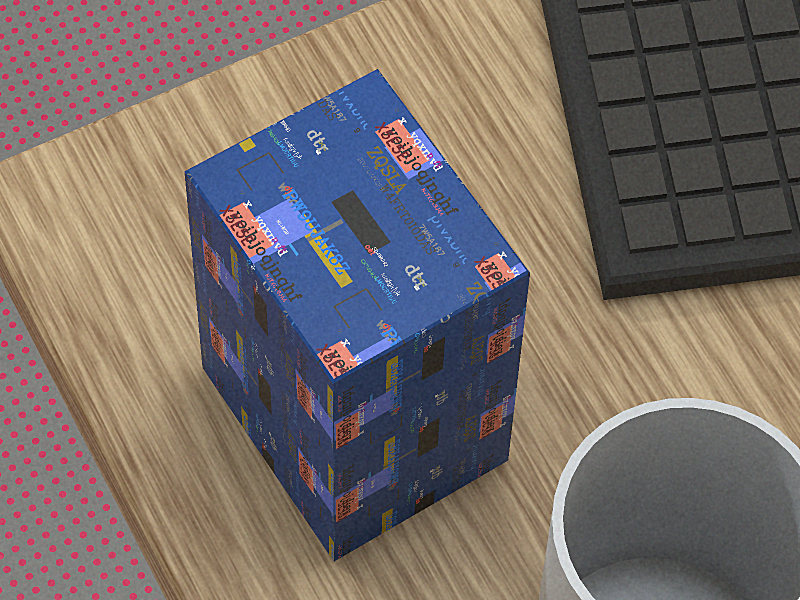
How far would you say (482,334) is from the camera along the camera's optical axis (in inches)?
33.60

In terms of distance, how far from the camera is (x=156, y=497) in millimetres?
941

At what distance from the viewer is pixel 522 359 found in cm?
96.7

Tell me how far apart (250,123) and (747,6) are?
174 mm

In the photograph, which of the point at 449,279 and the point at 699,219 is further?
the point at 699,219

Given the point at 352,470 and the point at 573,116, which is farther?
the point at 573,116

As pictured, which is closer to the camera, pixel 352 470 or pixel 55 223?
pixel 352 470

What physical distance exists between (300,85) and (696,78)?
0.135 m

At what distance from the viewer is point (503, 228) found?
38.96 inches

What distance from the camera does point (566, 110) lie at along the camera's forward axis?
100.4 centimetres

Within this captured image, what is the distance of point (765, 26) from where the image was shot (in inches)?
39.72

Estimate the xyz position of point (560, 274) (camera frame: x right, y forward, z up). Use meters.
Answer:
(0.053, 0.982, 0.008)

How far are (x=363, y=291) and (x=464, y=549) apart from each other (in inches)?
5.25

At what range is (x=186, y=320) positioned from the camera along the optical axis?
0.971 m

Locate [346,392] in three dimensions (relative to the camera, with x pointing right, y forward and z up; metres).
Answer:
(-0.015, 0.831, -0.026)

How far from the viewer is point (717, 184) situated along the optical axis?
0.979m

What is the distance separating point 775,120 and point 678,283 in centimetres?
6.7
